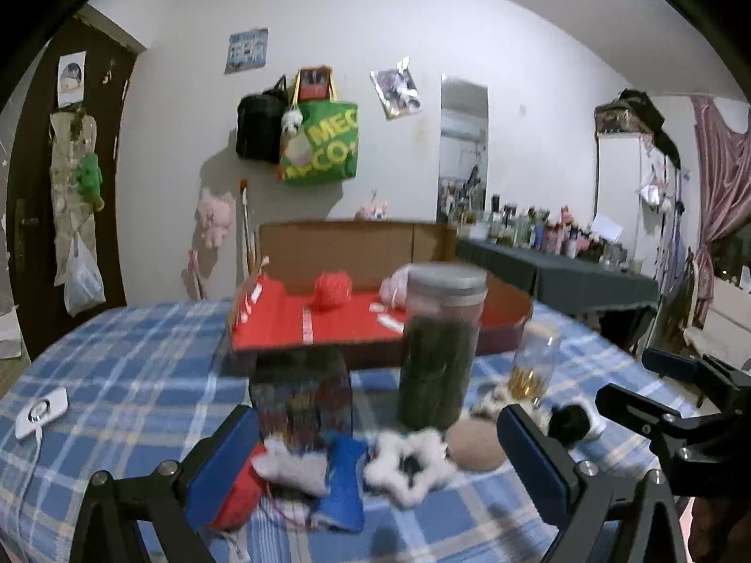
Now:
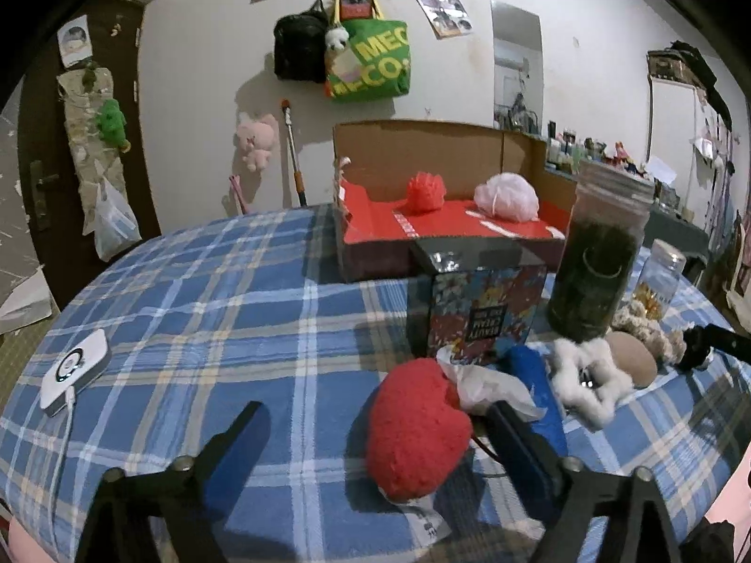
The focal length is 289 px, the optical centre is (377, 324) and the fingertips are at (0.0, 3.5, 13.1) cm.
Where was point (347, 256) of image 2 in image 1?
[235, 358]
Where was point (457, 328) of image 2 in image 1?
[281, 422]
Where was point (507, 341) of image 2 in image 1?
[331, 432]
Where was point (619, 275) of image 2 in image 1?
[445, 372]
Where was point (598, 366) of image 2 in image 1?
[420, 455]
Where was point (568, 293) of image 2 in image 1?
[407, 387]
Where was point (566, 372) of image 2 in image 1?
[381, 460]
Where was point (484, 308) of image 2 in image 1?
[297, 409]
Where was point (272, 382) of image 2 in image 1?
[170, 447]
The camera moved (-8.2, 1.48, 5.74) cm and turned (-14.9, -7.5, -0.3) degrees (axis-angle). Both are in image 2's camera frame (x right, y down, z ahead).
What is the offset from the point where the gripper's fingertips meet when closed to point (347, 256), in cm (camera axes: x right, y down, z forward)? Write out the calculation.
Match in image 1: (235, 358)
Lens distortion: too large to triangulate
Estimated depth ≈ 22.1 cm
Right of the camera = (x − centre x) × depth ÷ focal length = (347 − 377) × 22.1 ÷ 289 = -2.3 cm
Down from the camera = (y − centre y) × depth ÷ focal length = (256 − 324) × 22.1 ÷ 289 = -5.2 cm
From the fingertips = (right, down, depth) − fingertips = (-2.3, -5.2, 22.1) − (0.0, 3.5, 13.1) = (-2.3, -8.7, 9.0) cm
Between the fingers? no
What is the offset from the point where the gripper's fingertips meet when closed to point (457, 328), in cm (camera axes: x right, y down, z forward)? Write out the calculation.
Match in image 1: (281, 422)
Lens distortion: too large to triangulate
Estimated depth ≈ 14.3 cm
Right of the camera = (x − centre x) × depth ÷ focal length = (457 − 377) × 14.3 ÷ 289 = 4.0 cm
Down from the camera = (y − centre y) × depth ÷ focal length = (328 − 324) × 14.3 ÷ 289 = 0.2 cm
From the fingertips = (right, down, depth) − fingertips = (4.0, 0.2, 14.3) − (0.0, 3.5, 13.1) = (4.0, -3.3, 1.2) cm
Between the fingers? no
